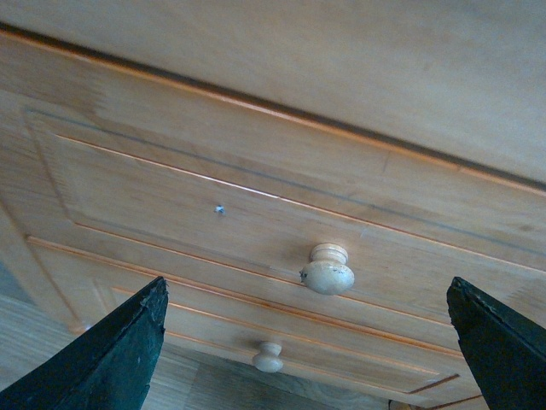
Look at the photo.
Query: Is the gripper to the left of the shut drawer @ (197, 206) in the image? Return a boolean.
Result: False
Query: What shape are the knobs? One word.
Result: round
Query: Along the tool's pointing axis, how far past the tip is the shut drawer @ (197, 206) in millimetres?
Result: 65 mm or so.
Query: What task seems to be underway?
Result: opening or closing a drawer
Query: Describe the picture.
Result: Two dark gripper fingers are in front of a light wooden piece of furniture with drawer fronts and round knobs, above a grey wood-look floor.
